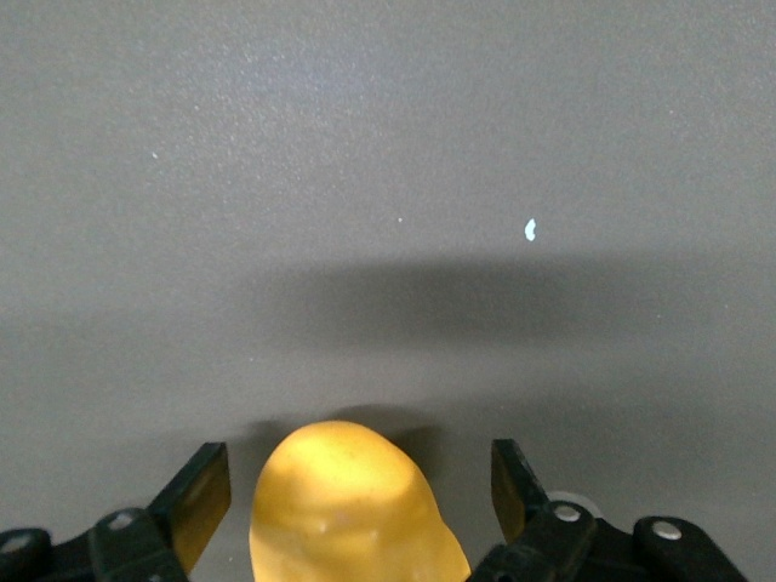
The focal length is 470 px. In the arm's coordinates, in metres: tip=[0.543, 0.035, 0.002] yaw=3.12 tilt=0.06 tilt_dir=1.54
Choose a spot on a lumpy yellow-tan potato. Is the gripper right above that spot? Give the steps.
Lumpy yellow-tan potato: at (346, 512)
Where the gripper would land: (362, 473)
Gap right in the image ≈ -0.002 m
Gap up in the image ≈ 0.005 m, after correcting for the viewing angle (in raw pixels, the point is below the landing spot)
Image right, in the arm's axes = (cos(yaw), sin(yaw)) = (cos(3.12), sin(3.12)) = (-1.000, 0.022)
Image up, in the arm's axes = (-sin(yaw), cos(yaw)) = (-0.022, -1.000)
Move = gap right * image right + gap up * image up = -0.002 * (-1.000, 0.022) + 0.005 * (-0.022, -1.000) = (0.002, -0.005) m
Target = tip + move = (0.543, 0.035) + (0.002, -0.005) = (0.545, 0.030) m
Distance to move = sqrt(0.002^2 + (-0.005)^2) = 0.005 m
Lined up (within 0.02 m)? 0.005 < 0.02, so yes
